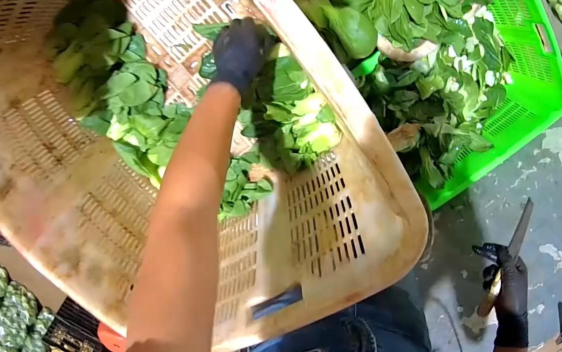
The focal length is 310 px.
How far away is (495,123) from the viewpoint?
0.875m

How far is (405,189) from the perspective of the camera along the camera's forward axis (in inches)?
10.67

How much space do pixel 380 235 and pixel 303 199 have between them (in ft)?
0.685

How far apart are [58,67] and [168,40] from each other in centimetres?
24.3

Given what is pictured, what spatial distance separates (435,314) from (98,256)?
773mm

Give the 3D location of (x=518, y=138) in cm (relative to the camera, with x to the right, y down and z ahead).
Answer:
(78.2, -13.8, 80.4)

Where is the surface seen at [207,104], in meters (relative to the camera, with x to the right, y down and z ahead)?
(-0.089, -0.088, 0.367)

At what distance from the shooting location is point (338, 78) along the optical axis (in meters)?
0.227

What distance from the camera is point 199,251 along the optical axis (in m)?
0.255

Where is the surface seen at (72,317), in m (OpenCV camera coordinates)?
(-1.288, 0.844, 1.446)

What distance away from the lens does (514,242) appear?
376 mm

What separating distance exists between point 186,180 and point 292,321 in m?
0.230

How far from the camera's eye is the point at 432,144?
32.16 inches

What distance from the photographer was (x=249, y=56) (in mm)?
442

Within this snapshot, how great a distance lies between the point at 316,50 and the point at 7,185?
47.7 centimetres

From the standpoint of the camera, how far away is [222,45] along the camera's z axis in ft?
1.427

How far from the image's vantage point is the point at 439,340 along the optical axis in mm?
611
